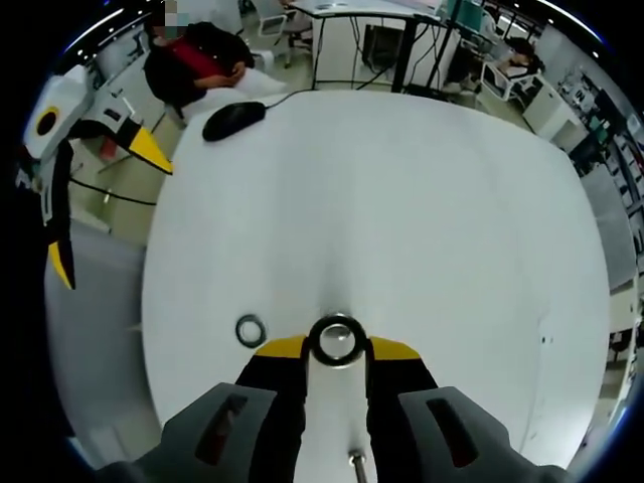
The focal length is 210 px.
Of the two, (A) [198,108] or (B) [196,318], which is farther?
(A) [198,108]

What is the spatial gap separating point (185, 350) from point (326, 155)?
29.8cm

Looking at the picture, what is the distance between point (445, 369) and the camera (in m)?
0.177

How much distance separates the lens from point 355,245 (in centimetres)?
22.3

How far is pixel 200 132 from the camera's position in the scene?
28.8 centimetres

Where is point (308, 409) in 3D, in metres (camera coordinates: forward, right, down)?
(0.167, -0.021, 0.162)

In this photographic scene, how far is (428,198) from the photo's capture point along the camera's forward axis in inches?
9.58

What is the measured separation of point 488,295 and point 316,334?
216 millimetres

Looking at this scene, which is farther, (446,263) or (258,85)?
(258,85)

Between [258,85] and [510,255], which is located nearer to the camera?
[510,255]

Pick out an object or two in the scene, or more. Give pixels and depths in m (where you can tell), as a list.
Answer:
- black mouse (233, 120): 0.261 m
- seated person (196, 65)
- large washer (337, 341)

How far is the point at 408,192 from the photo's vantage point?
0.245 m

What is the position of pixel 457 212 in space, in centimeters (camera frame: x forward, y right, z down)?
(23.8, 16.4, -4.3)

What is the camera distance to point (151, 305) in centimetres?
19.5

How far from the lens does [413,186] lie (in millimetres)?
248

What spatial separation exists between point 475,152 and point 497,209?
113 mm

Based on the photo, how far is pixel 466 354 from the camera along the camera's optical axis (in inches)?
7.14

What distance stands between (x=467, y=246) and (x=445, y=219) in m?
0.043
